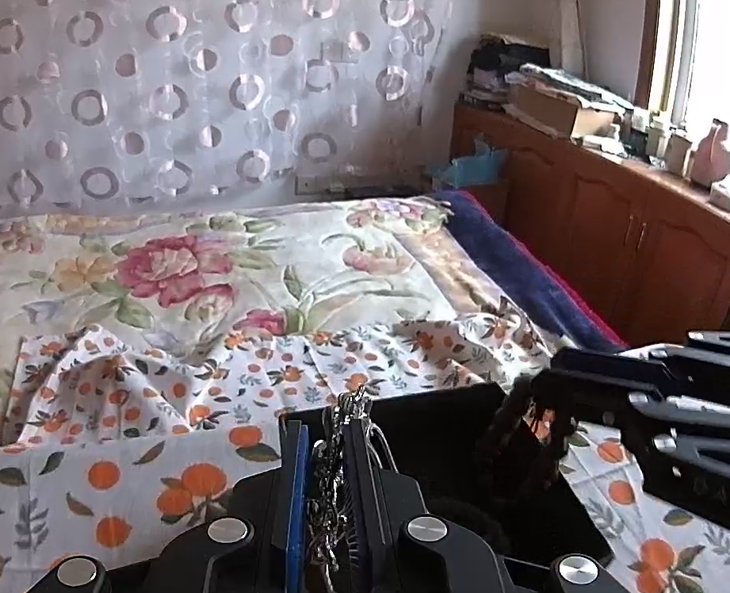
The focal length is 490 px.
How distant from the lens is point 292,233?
120.8 cm

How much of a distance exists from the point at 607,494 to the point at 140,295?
35.73 inches

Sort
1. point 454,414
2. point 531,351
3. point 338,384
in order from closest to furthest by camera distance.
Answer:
point 454,414, point 338,384, point 531,351

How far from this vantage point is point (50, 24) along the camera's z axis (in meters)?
1.36

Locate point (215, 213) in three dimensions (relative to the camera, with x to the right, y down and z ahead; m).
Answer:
(-0.402, -0.228, 1.270)

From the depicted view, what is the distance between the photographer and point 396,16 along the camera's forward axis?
1.84 metres

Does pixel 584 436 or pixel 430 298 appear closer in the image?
pixel 584 436

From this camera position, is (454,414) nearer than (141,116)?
Yes

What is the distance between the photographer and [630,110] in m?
1.61

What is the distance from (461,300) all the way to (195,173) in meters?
1.38

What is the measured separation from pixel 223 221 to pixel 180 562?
4.074 feet

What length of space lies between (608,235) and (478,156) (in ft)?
2.05

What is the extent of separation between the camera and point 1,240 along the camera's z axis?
38.64 inches

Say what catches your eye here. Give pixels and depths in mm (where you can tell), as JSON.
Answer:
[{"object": "silver chain", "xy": [337, 472]}, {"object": "bed", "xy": [169, 266], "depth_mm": 1023}]

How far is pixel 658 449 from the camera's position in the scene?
124 mm

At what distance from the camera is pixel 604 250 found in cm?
151.0

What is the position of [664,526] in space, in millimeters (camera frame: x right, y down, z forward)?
(200, 146, 249)

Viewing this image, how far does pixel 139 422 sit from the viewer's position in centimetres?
54.8
